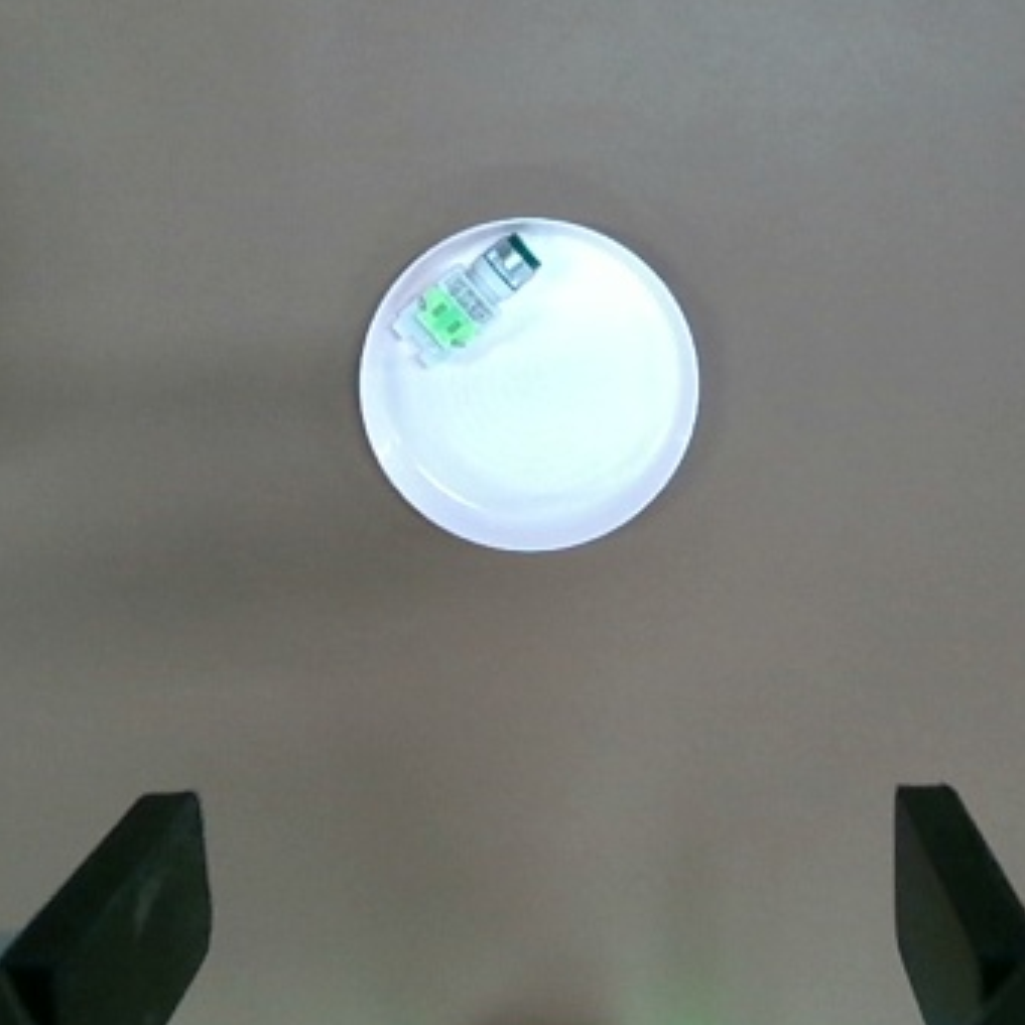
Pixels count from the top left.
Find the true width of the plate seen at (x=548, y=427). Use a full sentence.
The plate seen at (x=548, y=427) is roughly 18.4 cm across.

